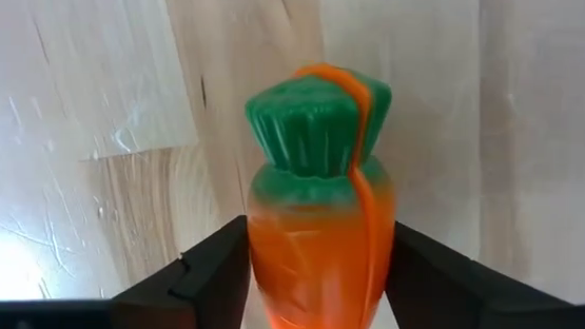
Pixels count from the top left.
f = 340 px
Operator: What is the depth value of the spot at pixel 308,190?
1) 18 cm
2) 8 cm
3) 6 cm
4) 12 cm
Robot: 2
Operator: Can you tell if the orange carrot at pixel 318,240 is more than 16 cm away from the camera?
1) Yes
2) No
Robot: 2
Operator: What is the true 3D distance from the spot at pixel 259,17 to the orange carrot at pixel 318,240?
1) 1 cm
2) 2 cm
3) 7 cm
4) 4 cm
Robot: 3
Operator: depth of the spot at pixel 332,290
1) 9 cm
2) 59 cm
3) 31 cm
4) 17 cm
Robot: 1
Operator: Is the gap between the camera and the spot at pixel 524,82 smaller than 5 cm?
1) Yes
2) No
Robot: 2
